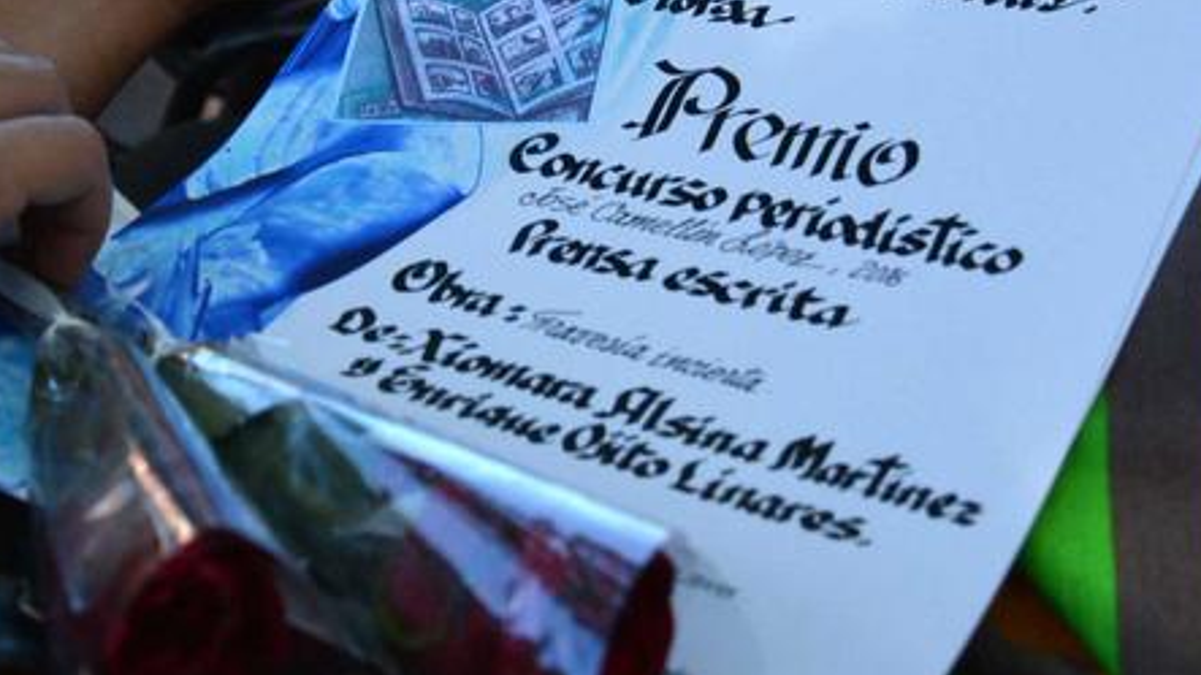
Straight-line distance, the white certificate paper @ <746, 199> to the red rose @ <524, 622>? I need it in metres.
Answer:
0.138
Compare the depth of the white certificate paper @ <746, 199> and the red rose @ <524, 622>. Which is farther?
Answer:
white certificate paper
